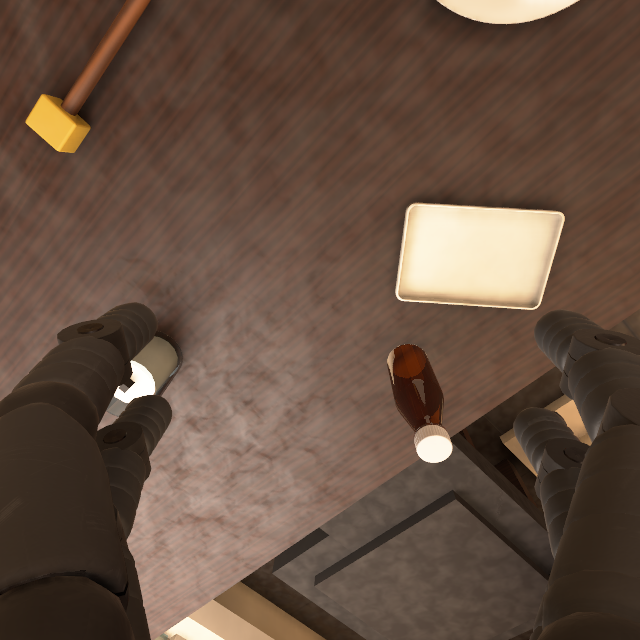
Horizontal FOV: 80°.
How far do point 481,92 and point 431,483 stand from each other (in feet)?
2.831

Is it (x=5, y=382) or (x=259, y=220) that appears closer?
(x=259, y=220)

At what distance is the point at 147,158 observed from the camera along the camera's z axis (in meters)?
0.453

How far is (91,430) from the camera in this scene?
0.259 ft

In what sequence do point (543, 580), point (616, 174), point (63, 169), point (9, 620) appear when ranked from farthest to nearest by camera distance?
point (543, 580), point (63, 169), point (616, 174), point (9, 620)

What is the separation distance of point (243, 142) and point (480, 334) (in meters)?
0.385

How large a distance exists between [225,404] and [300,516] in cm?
25.1

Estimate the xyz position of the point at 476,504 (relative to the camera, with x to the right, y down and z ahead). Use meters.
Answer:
(0.401, 0.473, 0.975)

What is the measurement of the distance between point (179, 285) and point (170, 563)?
562 mm

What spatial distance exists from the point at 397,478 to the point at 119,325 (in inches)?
38.27

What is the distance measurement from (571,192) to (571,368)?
44.0cm

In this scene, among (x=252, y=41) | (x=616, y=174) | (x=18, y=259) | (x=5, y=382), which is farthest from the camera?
(x=5, y=382)

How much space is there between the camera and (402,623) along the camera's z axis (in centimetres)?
112.6

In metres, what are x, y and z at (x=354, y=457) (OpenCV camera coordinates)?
(0.055, 0.218, 0.603)

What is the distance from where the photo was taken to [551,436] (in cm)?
12.0

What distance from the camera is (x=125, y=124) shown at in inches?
17.36

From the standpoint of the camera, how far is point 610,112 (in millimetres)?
407

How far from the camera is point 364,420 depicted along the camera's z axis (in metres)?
0.575

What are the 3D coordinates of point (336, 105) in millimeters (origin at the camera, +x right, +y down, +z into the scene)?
(18, -237, 420)

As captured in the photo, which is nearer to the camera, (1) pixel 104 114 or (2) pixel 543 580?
(1) pixel 104 114

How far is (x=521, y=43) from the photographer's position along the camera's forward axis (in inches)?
15.32

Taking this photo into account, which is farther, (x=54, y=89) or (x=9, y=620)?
(x=54, y=89)

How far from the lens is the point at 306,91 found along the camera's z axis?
417 mm
